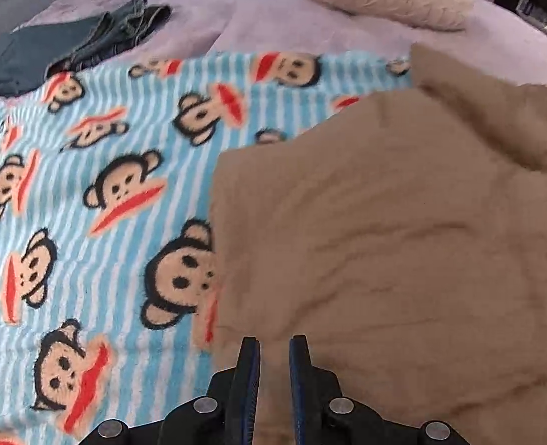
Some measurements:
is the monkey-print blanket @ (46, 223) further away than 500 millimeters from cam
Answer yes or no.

no

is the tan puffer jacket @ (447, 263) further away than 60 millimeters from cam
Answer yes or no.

yes

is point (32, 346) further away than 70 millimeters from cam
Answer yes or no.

yes

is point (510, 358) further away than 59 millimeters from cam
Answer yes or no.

yes

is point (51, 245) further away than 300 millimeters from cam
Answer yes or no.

no

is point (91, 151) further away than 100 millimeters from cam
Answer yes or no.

yes

